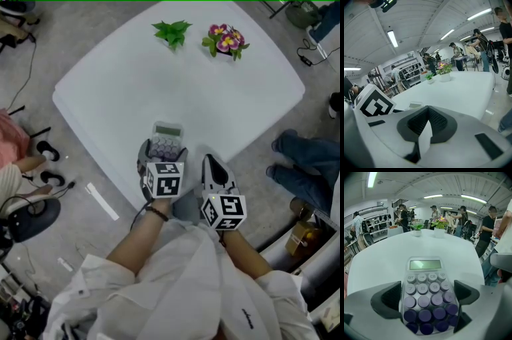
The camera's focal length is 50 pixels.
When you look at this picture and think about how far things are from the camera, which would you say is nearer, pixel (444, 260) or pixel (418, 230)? Pixel (444, 260).
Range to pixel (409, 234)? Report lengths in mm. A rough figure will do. 382mm.
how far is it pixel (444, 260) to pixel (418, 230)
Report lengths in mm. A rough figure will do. 250mm.
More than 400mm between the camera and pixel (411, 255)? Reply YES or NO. NO.
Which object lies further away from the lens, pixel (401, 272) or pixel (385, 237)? Pixel (385, 237).
